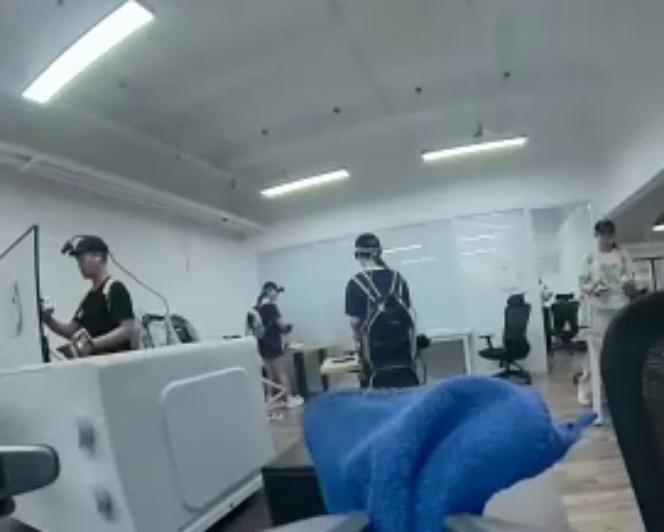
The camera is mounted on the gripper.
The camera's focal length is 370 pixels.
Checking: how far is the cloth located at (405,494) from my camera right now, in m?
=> about 0.094m
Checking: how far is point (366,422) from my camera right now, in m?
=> about 0.117m
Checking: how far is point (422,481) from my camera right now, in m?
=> about 0.097m
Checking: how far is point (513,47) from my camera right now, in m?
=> about 3.386m
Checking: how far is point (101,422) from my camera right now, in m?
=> about 0.349m
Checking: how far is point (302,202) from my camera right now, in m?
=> about 5.801m
